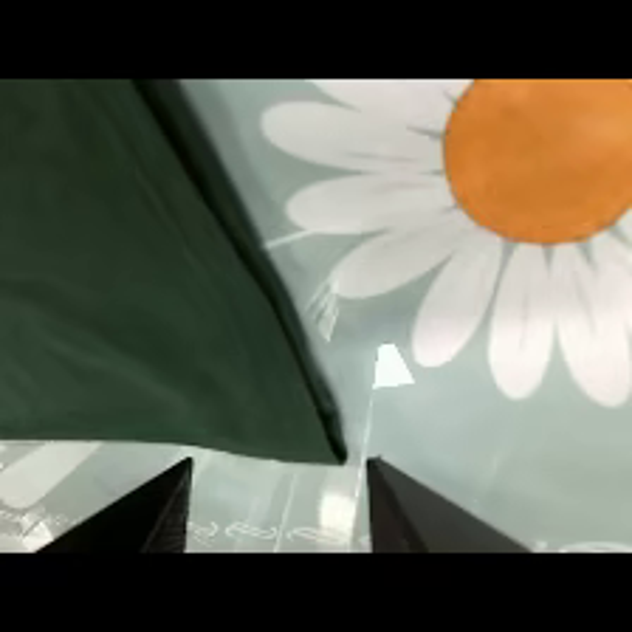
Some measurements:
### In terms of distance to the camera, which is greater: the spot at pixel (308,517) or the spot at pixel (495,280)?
The farther one is the spot at pixel (308,517).

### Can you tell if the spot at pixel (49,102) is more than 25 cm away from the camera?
No.

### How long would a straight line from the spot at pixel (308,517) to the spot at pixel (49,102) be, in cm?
Around 16.1 cm.

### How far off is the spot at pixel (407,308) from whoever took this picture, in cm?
The camera is 16.2 cm from the spot at pixel (407,308).

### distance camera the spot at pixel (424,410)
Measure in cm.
About 18.2 cm.

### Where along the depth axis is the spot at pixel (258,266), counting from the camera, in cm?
The spot at pixel (258,266) sits about 17.5 cm away.

